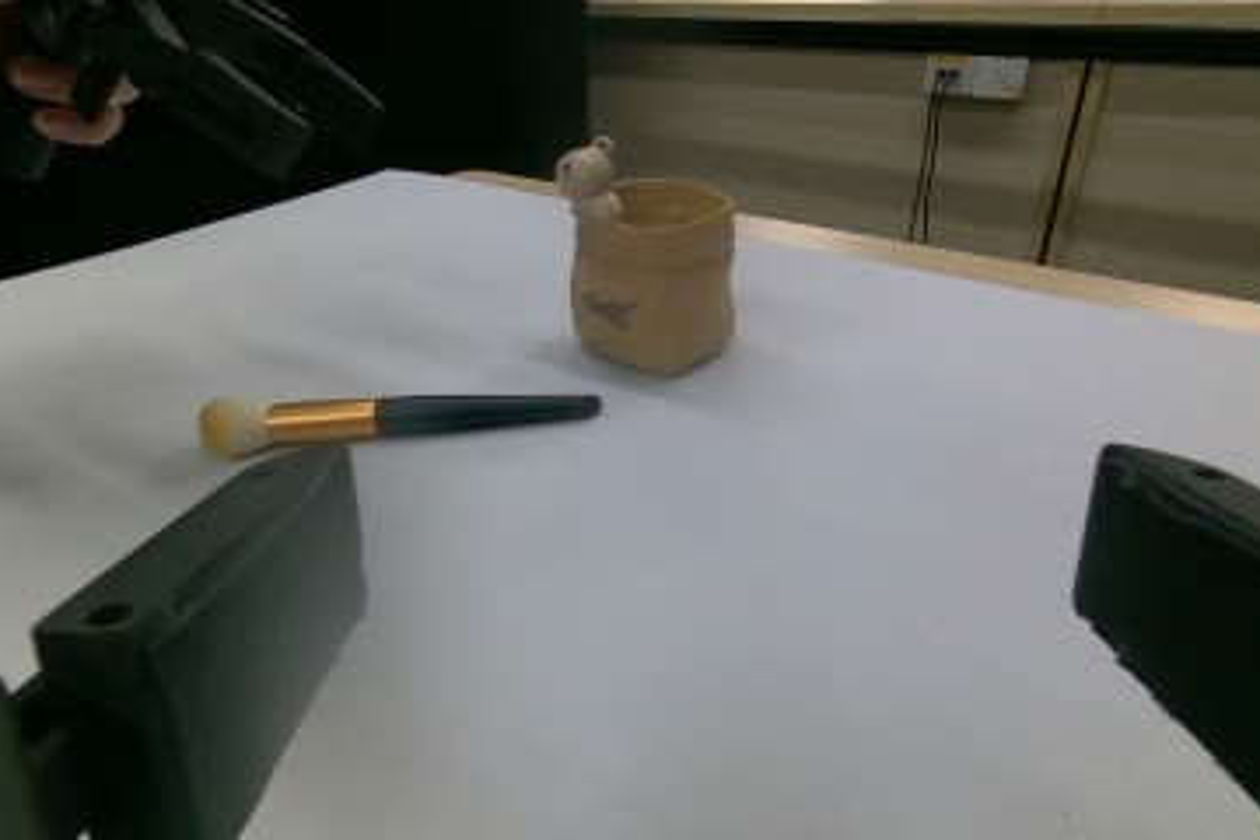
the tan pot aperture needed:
3 in.
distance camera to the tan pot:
13 in.
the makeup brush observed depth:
13 in.
